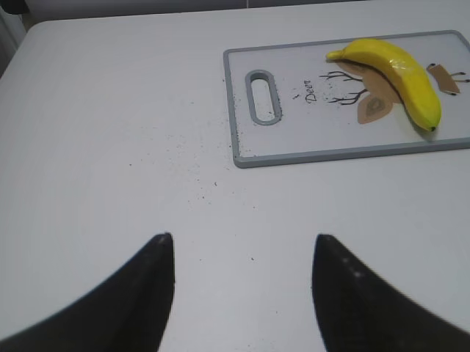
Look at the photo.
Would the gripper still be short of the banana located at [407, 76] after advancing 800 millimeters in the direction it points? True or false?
false
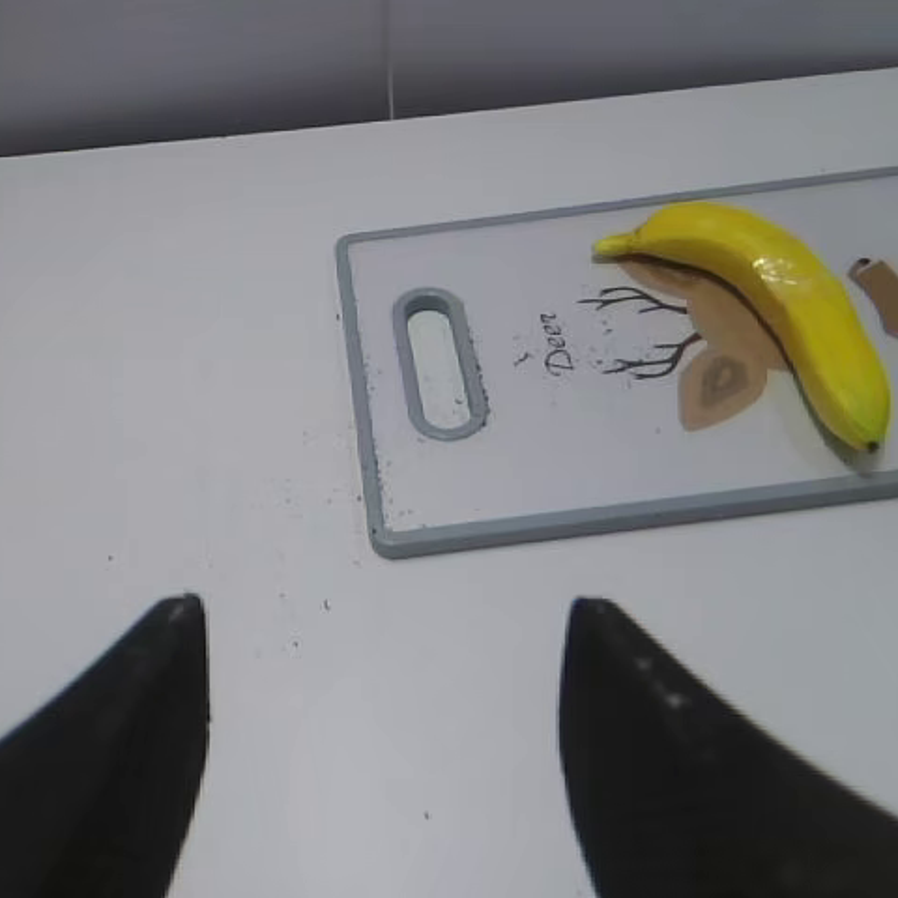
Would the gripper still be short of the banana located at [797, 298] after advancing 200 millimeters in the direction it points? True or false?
true
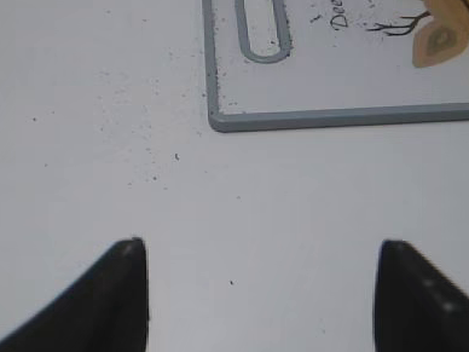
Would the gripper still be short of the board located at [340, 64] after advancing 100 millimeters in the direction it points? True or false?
true
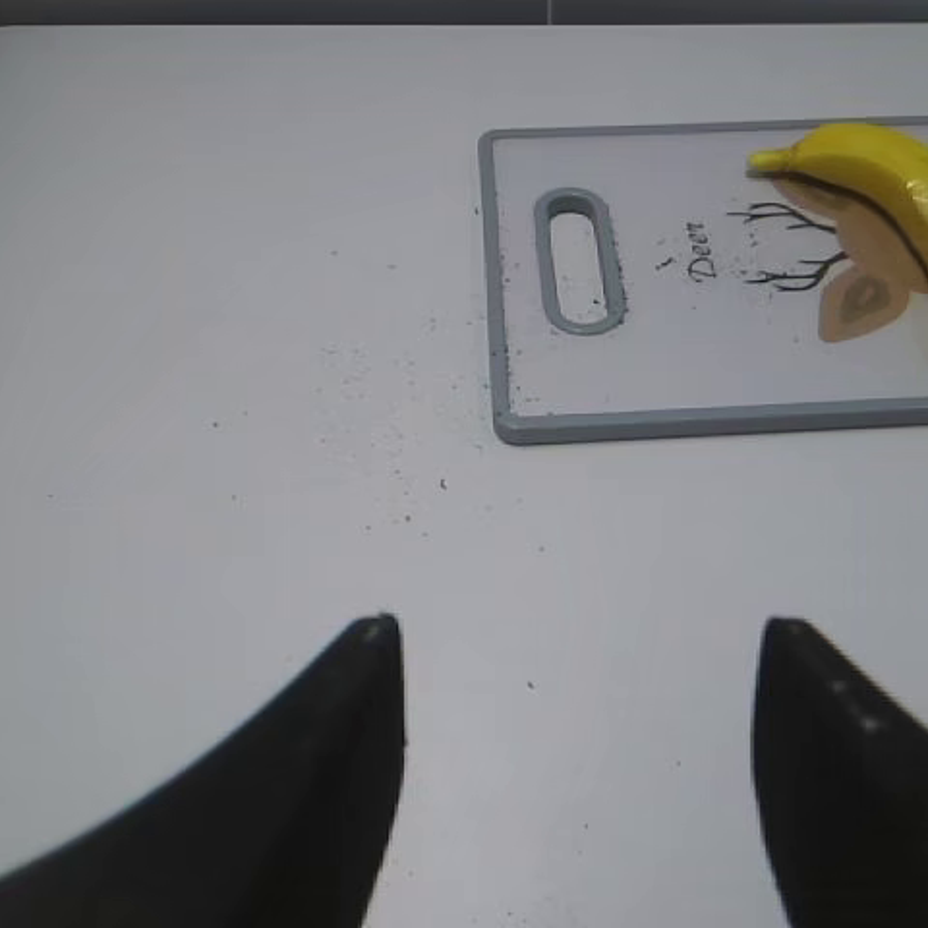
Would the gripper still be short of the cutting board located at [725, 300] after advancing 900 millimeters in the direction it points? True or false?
false
